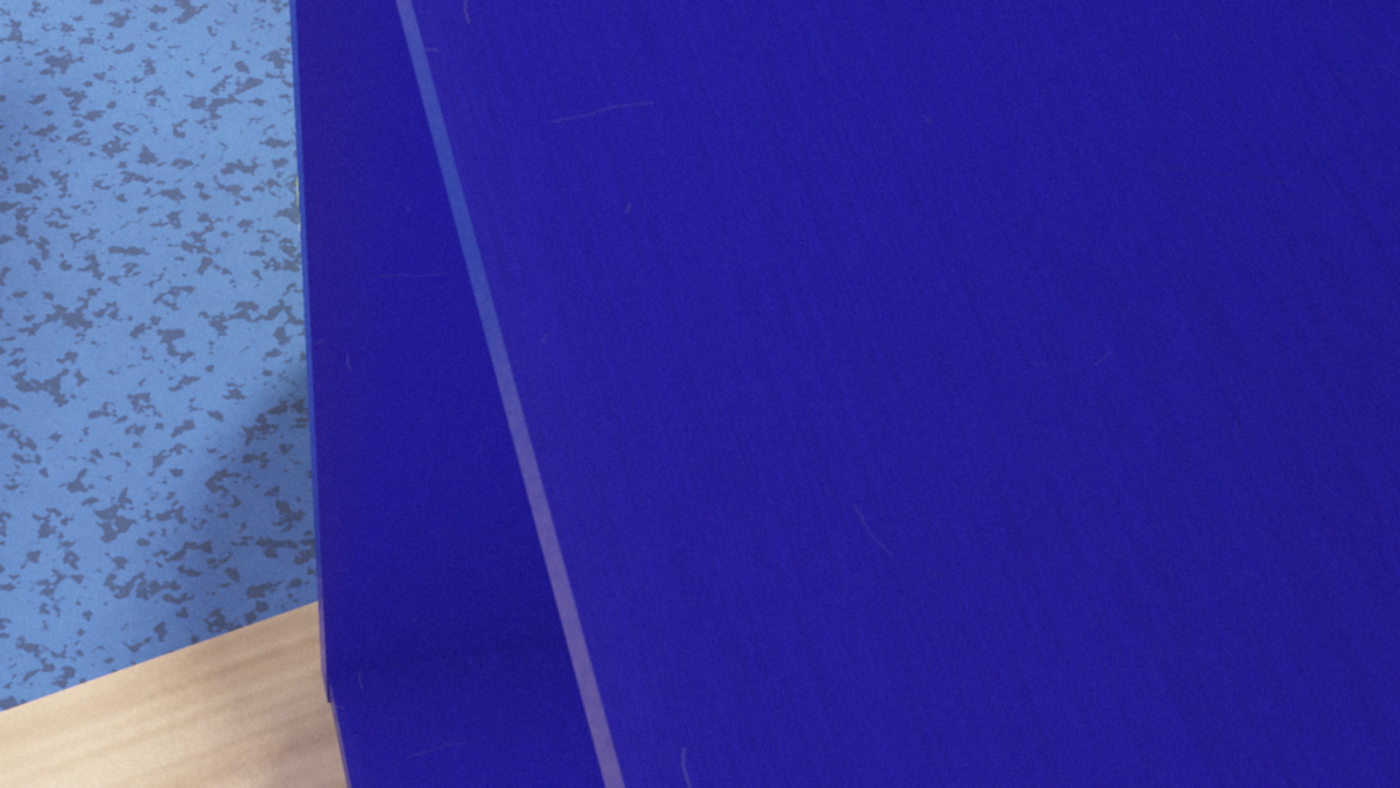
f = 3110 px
**Compared with the spot at pixel <1132, 103>, is the spot at pixel <432, 397> closer to the camera? Answer yes or no.**
No.

**what is distance of the spot at pixel <790, 456> to the camera**
The camera is 27.3 cm from the spot at pixel <790, 456>.

**I'd like to know the distance between the spot at pixel <1132, 103> and the spot at pixel <790, 456>.**
Estimated: 6.1 cm.

**Is the spot at pixel <1034, 156> located more distant from the camera compared to the spot at pixel <390, 62>? Answer yes or no.**
No.

**Would you say the spot at pixel <1011, 778> or the spot at pixel <619, 123> is farther from the camera?**
Looks like the spot at pixel <619, 123>.

**I want to know how far the spot at pixel <390, 62> is from the spot at pixel <1034, 156>.**
Best guess: 16.3 cm.

**Let me check the distance from the spot at pixel <1011, 778> to the spot at pixel <619, 123>.**
They're about 8.4 cm apart.

